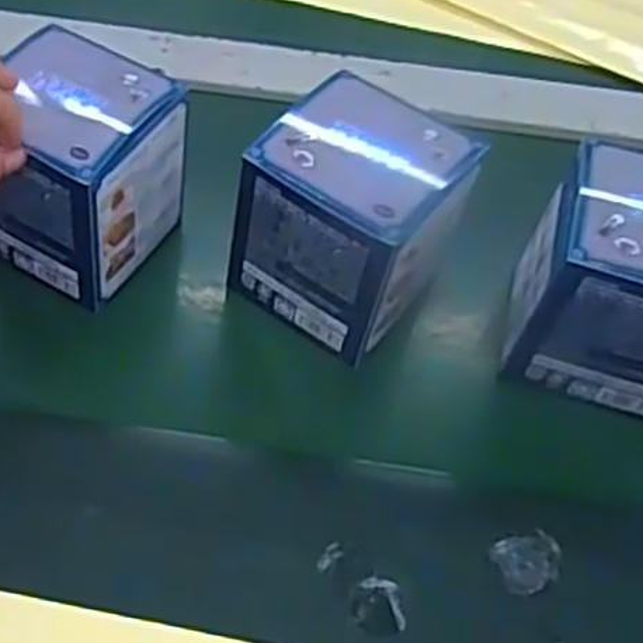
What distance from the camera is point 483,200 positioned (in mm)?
538

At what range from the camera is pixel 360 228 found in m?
0.405

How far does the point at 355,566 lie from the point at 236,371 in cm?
18.6

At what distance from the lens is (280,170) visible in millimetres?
415

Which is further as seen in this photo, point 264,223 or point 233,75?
point 233,75

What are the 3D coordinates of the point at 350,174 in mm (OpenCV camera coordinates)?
(11, -63, 414)

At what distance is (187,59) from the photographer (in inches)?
23.04

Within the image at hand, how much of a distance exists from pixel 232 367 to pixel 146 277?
0.246 feet

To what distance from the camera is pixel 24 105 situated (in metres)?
0.398

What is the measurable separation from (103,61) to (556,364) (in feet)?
0.845

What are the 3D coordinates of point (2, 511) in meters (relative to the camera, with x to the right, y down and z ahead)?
(-0.176, 0.105, 0.490)

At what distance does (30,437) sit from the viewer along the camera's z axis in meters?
0.505

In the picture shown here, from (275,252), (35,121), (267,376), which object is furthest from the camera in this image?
(267,376)

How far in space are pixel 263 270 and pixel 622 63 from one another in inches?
12.54

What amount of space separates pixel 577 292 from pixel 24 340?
11.28 inches

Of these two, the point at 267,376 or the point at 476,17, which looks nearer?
the point at 267,376

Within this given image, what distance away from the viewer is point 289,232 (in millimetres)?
430

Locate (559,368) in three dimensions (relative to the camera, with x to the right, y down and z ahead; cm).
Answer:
(11.0, 2.3, 45.8)

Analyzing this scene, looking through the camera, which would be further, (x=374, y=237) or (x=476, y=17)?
(x=476, y=17)

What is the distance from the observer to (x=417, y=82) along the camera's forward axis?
0.597 metres

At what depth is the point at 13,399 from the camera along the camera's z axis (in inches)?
19.71

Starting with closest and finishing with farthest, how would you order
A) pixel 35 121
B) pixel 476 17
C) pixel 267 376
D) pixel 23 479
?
pixel 35 121
pixel 23 479
pixel 267 376
pixel 476 17

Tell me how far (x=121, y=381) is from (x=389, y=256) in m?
0.206
